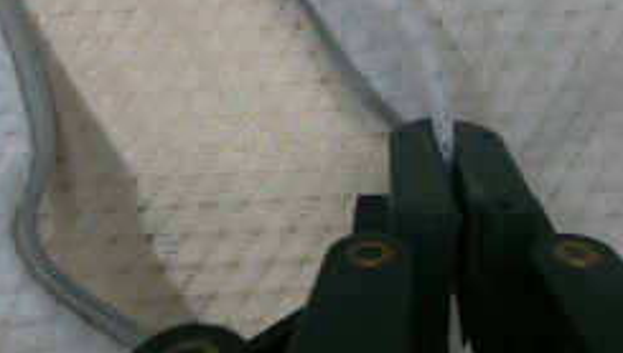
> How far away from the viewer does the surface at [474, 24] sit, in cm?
It's 12.9 cm away.
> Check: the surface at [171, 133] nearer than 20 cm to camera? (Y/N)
Y
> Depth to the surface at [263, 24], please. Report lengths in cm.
I'd say 14.1 cm.
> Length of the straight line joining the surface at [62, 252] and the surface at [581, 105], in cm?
It's about 13.7 cm.
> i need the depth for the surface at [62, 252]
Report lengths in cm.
Roughly 15.1 cm.
